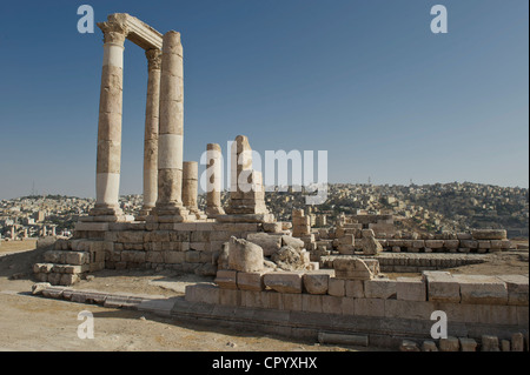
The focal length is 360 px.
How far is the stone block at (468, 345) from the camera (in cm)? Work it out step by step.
Edge pixels: (459, 344), (477, 344)
Physical size ≈ 25.8 cm
Size in the image = 477 − 459 = 18 px
Distance = focal length × physical size / size in the image = 360 × 25.8 / 18 = 516.0 cm
